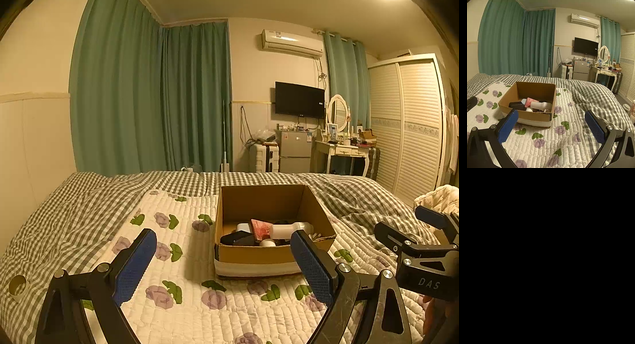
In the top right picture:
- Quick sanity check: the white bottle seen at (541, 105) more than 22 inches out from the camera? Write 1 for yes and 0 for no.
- 0
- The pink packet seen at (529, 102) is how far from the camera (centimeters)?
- 39.4 centimeters
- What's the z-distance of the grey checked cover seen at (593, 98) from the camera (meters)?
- 0.356 meters
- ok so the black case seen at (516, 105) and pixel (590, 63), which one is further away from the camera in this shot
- pixel (590, 63)
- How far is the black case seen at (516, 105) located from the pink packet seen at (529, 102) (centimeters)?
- 7.5 centimeters
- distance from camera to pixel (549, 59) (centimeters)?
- 227.7 centimeters
